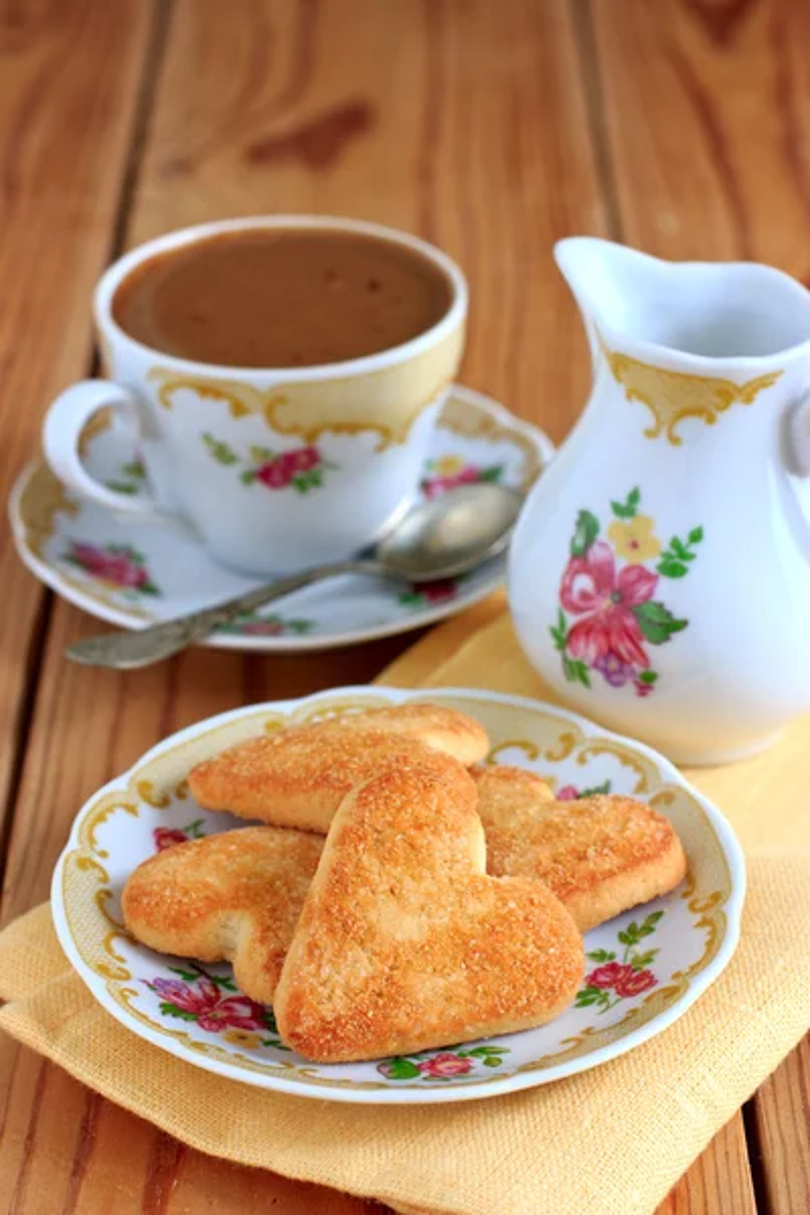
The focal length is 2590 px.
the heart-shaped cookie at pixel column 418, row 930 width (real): 6 centimeters.
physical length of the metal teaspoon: 13 centimeters.
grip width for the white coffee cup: 10 centimeters.
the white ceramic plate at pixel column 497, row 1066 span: 15 centimeters.
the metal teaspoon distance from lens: 73 centimeters.
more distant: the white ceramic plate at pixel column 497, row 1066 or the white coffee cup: The white coffee cup.
